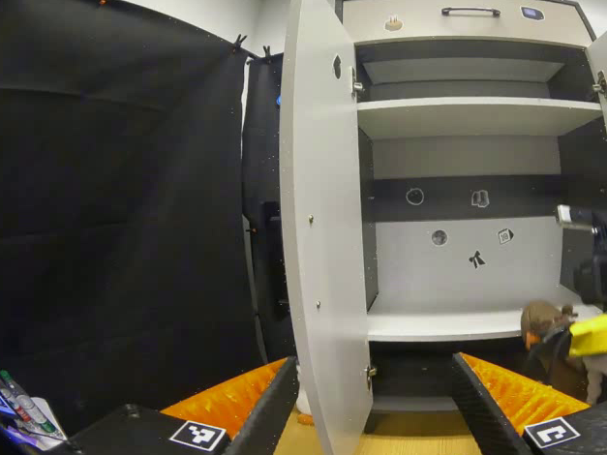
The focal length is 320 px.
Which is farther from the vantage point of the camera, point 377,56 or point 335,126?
point 377,56

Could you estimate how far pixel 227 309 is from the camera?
3.340 feet

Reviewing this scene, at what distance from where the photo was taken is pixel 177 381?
0.80 metres

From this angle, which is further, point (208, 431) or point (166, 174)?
point (166, 174)

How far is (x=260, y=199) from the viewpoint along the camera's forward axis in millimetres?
995

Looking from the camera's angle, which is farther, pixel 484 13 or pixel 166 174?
pixel 166 174

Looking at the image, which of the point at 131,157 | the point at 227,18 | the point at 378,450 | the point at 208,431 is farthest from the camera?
the point at 227,18

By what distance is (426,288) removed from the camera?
61.1 cm

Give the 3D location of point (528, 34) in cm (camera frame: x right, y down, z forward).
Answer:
(37.1, -40.4, 33.8)

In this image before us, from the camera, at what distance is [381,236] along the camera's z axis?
0.64 meters

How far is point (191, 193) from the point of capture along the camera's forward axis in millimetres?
904

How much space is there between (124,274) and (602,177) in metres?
1.09

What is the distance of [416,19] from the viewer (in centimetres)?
40.8

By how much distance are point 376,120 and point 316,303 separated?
372 mm

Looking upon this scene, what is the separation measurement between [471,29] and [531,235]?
49.2 centimetres

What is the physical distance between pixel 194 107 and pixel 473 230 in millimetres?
890

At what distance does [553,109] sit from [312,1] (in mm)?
420

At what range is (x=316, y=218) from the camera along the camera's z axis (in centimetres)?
30.2

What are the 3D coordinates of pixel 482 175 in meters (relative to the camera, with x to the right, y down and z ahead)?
(0.363, -0.124, 0.550)

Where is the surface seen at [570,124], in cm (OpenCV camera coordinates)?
(49.7, -23.4, 39.6)

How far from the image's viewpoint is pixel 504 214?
539mm

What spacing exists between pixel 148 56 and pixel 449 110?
2.740 feet

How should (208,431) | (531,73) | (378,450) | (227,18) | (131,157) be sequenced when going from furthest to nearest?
1. (227,18)
2. (131,157)
3. (531,73)
4. (378,450)
5. (208,431)
